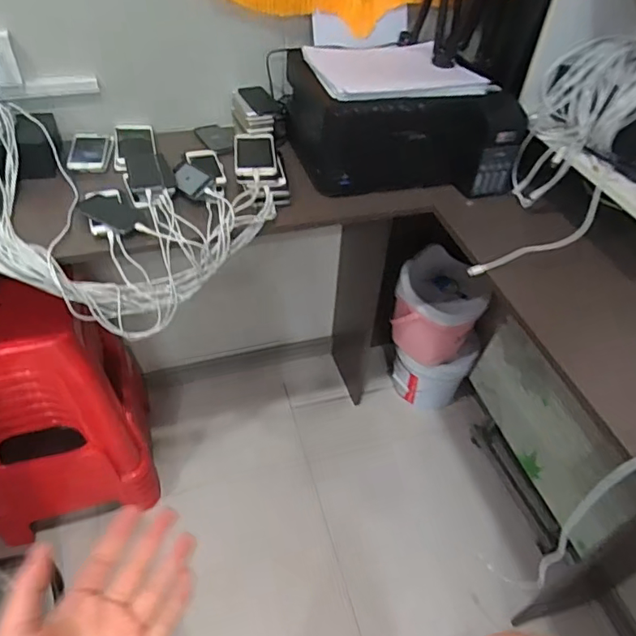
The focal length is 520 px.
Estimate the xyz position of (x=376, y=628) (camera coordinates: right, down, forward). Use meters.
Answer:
(0.140, 0.737, 1.232)

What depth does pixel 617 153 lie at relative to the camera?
0.86 meters

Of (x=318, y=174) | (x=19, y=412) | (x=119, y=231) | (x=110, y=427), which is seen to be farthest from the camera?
(x=110, y=427)

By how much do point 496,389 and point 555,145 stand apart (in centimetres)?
70.6

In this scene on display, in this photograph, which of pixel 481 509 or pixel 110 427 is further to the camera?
pixel 481 509

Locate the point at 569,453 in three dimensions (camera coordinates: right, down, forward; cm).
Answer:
(59.3, 32.0, 122.0)

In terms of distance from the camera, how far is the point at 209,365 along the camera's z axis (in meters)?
1.69

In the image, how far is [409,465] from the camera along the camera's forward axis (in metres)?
1.50

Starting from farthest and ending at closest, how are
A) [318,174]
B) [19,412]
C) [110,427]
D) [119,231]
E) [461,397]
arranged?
[461,397], [110,427], [19,412], [318,174], [119,231]

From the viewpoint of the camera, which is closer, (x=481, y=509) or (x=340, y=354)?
(x=481, y=509)

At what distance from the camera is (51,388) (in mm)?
1076

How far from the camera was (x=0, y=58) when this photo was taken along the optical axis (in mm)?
926

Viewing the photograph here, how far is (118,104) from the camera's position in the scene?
3.464ft

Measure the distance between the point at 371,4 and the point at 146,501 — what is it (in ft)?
4.17

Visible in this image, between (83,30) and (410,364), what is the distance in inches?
46.08

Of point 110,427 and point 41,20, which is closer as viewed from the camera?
point 41,20

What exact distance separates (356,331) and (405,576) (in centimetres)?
68.7

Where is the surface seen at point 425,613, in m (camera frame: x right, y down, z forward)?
(0.257, 0.708, 1.242)

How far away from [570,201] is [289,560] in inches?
42.10

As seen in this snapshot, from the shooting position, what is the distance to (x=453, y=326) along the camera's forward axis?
137.9 cm

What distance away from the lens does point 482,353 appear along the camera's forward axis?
1.51m

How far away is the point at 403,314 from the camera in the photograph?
141.1 centimetres

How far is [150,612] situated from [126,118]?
98.9cm
